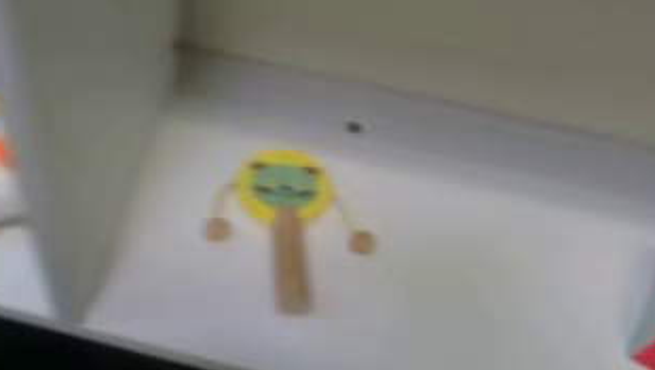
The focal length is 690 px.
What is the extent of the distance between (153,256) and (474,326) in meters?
0.155

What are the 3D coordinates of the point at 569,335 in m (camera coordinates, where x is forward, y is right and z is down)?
(0.345, 0.112, 0.072)

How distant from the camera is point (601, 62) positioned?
417 millimetres

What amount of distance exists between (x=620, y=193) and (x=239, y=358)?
0.751ft

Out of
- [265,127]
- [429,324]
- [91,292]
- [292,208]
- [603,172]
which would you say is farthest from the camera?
[603,172]

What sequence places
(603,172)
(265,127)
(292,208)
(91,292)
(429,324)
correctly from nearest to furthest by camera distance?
(91,292)
(429,324)
(292,208)
(265,127)
(603,172)

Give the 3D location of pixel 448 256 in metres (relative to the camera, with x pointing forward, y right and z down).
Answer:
(0.356, 0.058, 0.036)

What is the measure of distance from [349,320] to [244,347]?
0.052 meters

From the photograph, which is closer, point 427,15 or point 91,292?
point 91,292

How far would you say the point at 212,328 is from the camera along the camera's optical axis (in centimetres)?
30.6

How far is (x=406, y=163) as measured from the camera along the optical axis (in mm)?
386

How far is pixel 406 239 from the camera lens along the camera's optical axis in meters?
0.357

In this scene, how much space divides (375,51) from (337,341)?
0.585 ft

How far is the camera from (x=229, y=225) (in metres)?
0.340

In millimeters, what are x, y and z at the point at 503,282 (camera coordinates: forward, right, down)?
(355, 84, 48)

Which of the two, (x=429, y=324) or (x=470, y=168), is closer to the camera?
(x=429, y=324)

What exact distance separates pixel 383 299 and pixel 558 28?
175 millimetres

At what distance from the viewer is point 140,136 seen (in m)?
0.344

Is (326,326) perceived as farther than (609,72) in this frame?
No

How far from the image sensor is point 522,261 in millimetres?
365

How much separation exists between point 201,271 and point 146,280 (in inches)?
1.04

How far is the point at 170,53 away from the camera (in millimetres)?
389

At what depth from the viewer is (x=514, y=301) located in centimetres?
34.9
